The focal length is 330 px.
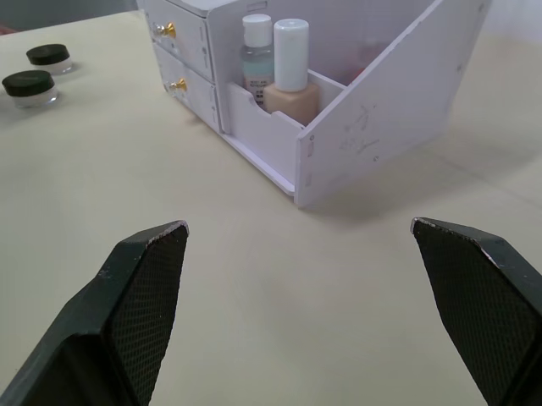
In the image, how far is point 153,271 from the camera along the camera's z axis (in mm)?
73

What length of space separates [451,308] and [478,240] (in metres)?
0.020

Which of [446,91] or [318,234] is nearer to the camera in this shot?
[318,234]

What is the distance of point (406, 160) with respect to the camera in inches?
12.56

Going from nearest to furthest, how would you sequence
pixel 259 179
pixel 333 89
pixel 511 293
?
1. pixel 511 293
2. pixel 333 89
3. pixel 259 179

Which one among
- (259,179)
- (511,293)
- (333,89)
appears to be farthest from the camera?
(259,179)

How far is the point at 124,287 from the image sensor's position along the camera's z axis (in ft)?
0.200

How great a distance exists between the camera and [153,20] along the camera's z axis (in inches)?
13.37

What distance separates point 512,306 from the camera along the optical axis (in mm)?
61

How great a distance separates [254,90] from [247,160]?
0.068 m

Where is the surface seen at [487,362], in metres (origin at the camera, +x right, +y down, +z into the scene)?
(0.045, 0.034, 0.068)

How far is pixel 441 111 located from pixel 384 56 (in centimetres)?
13.2

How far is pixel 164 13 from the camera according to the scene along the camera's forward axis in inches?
12.10

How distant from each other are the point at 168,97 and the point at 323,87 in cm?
24.0

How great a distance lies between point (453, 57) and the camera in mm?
280

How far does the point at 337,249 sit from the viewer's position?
241 millimetres

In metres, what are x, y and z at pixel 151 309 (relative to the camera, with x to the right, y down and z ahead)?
(-0.026, 0.024, 0.071)

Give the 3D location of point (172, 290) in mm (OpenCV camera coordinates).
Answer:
(-26, 24, 86)

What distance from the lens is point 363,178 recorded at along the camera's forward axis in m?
0.299

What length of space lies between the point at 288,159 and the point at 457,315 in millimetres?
186

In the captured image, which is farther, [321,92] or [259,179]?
[259,179]

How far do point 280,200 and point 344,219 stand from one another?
0.180ft
